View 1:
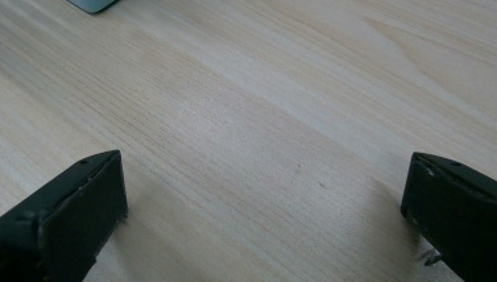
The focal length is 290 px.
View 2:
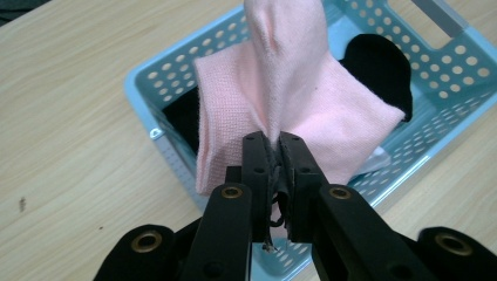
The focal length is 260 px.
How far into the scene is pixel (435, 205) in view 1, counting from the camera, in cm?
7.5 centimeters from the camera.
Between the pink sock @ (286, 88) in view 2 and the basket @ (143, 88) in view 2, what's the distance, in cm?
Roughly 17.3 centimeters in a straight line.
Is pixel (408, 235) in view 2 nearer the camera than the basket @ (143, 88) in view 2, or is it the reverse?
The basket @ (143, 88) in view 2 is closer.
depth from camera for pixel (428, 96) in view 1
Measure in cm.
Roughly 12.4 centimeters.
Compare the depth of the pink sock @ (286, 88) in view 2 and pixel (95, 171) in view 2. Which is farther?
That would be pixel (95, 171) in view 2.
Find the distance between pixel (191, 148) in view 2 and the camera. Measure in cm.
Looks like 27.5 centimeters.
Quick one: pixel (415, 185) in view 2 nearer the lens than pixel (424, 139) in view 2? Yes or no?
No.
